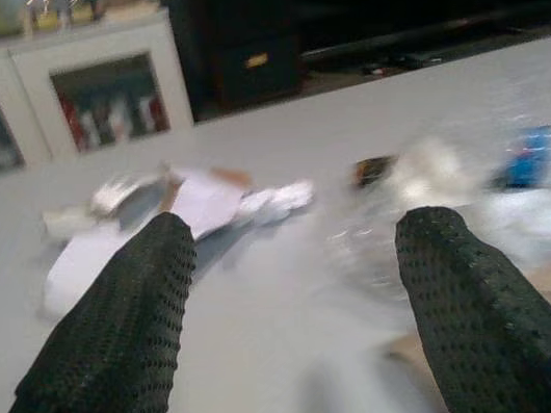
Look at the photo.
Could you estimate how far the surface at 218,218 is from the camera?
Its depth is about 350mm.
Is the surface at 29,302 less than 200mm away from where the picture was taken? Return a boolean.
false
How much farther than the surface at 433,220 is the surface at 124,236 from the camera?
Around 231mm, I think.
Can you estimate how far the surface at 534,394 is from the surface at 443,176?
Around 227mm.
Which has the lower depth value, the surface at 443,176 or the surface at 441,315?
The surface at 441,315 is closest.
How far is the surface at 534,394 from where the picture was taken?
Around 58mm.
Between the surface at 218,218 and the surface at 124,236, what's the distance?
I get 76mm.
